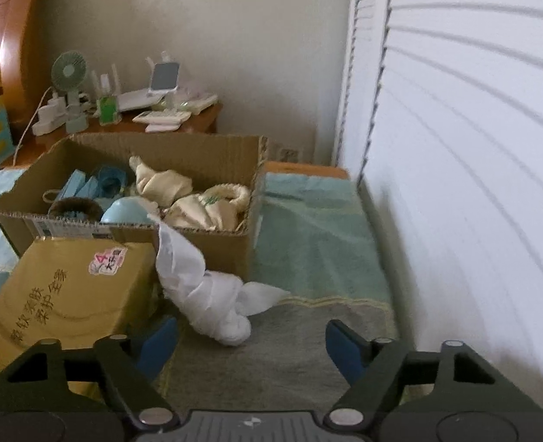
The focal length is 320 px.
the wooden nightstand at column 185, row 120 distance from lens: 70.0 centimetres
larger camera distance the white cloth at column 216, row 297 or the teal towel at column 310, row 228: the teal towel
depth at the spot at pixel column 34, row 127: 67.1 centimetres
